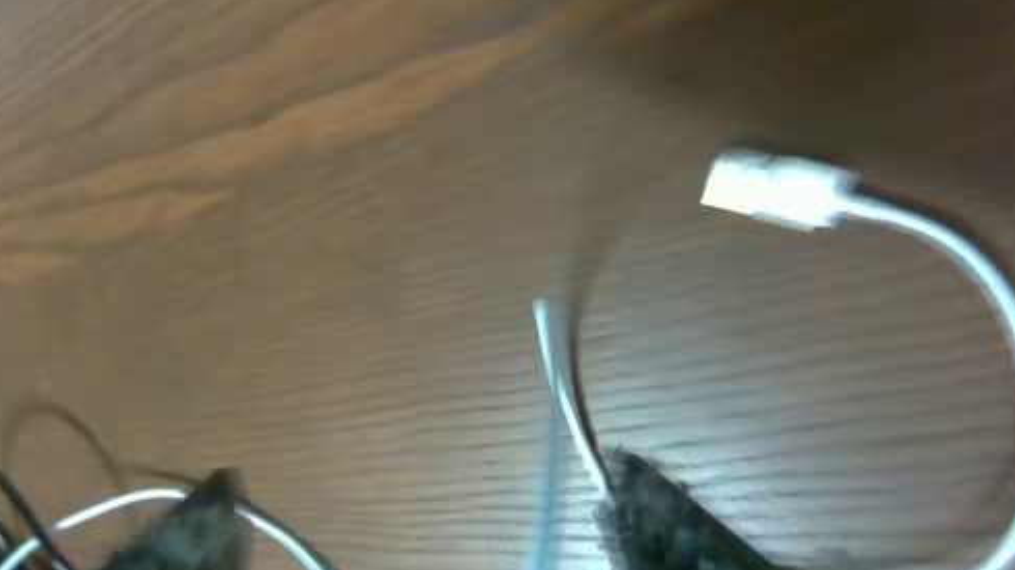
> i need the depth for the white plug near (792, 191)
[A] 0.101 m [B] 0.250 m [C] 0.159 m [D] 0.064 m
[C]
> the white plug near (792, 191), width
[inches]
0.6 in
